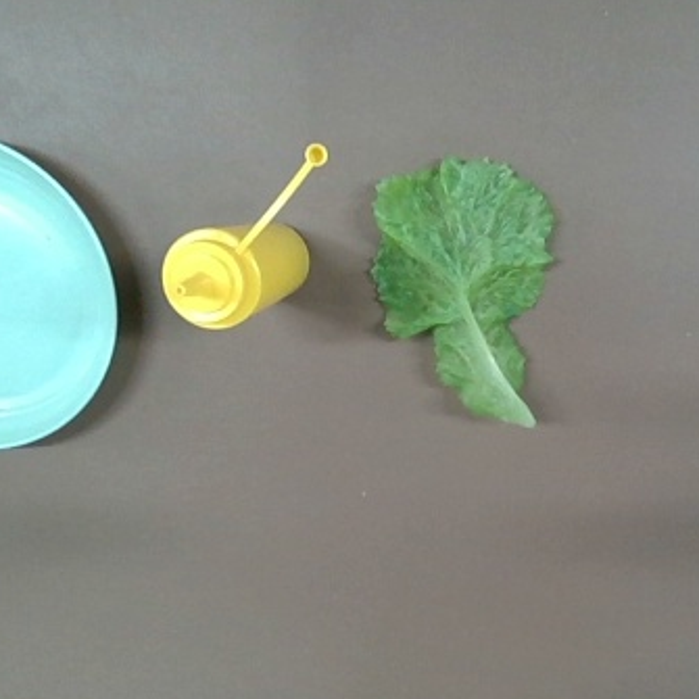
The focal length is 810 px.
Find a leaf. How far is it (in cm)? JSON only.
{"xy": [460, 261], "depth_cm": 49.7}
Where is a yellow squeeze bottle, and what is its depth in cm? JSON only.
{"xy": [224, 272], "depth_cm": 37.3}
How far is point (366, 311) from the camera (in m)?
0.528
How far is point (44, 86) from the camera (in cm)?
49.1
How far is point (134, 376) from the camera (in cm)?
54.0
